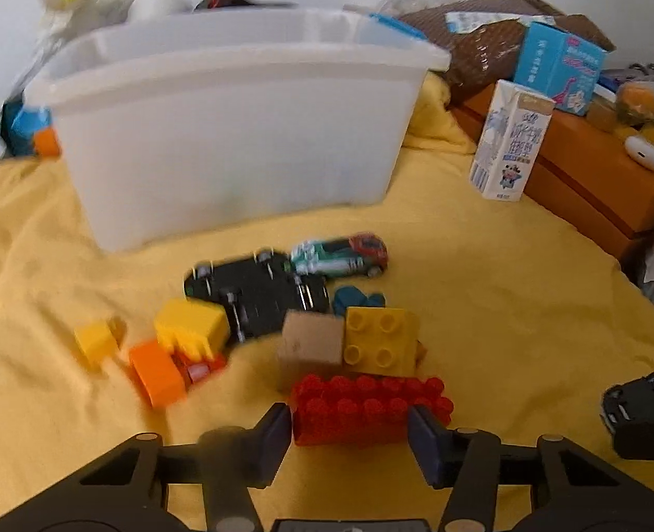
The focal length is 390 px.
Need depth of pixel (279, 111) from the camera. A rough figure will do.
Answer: around 225 mm
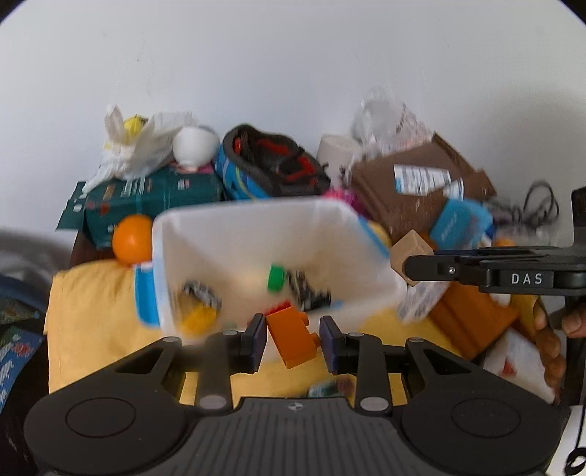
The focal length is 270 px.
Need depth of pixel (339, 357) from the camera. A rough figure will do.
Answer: around 102 mm
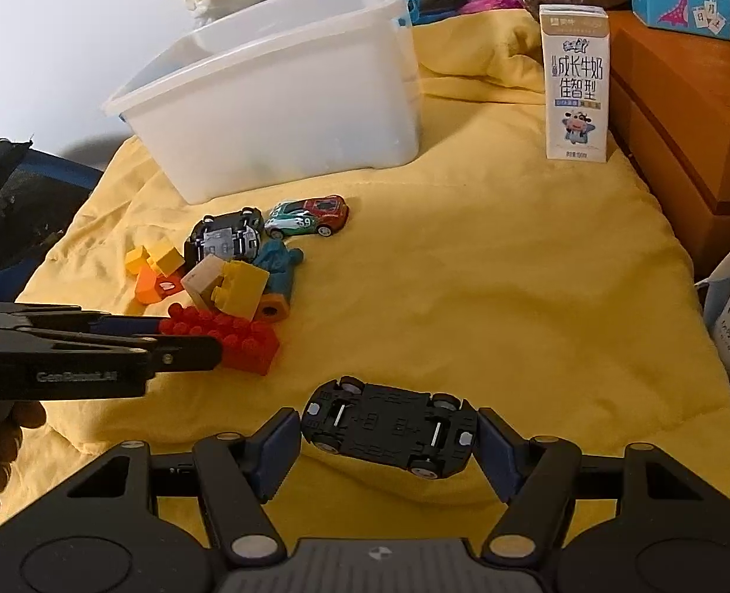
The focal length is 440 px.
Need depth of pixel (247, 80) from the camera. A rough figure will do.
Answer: around 283 mm
